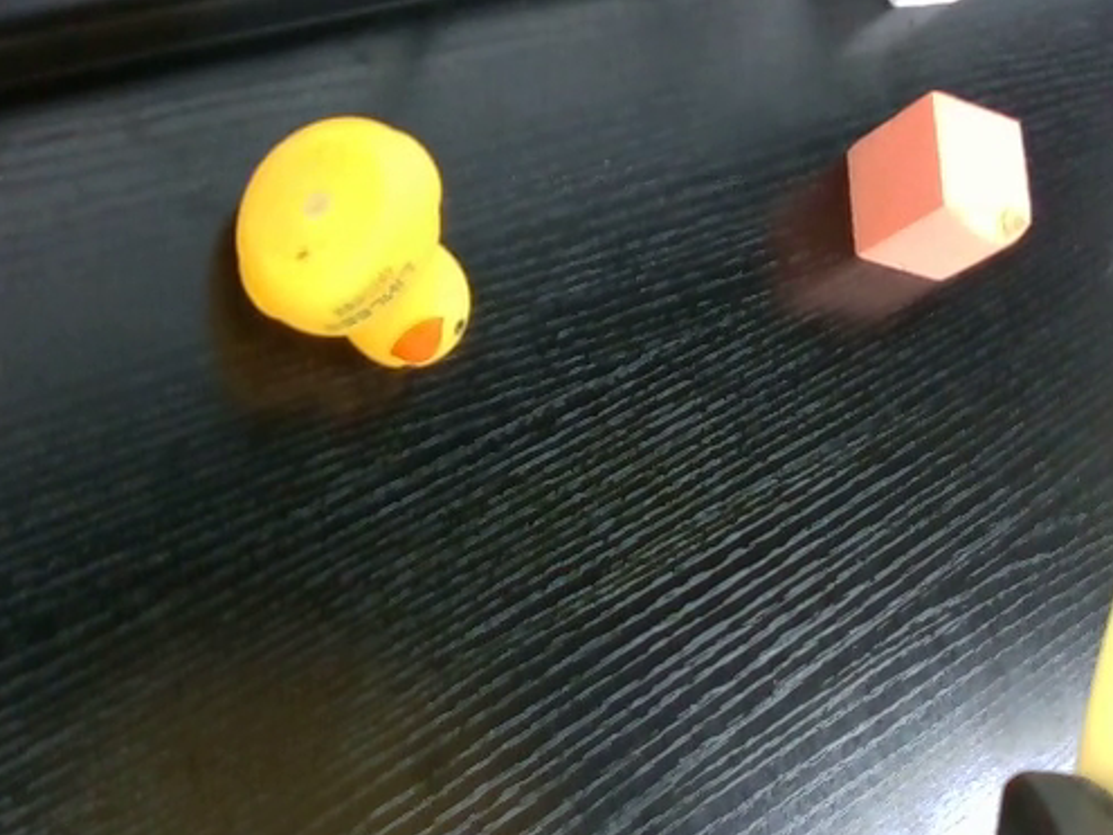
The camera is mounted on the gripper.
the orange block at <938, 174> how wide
0.056 metres.
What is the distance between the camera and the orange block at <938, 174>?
0.418 metres.
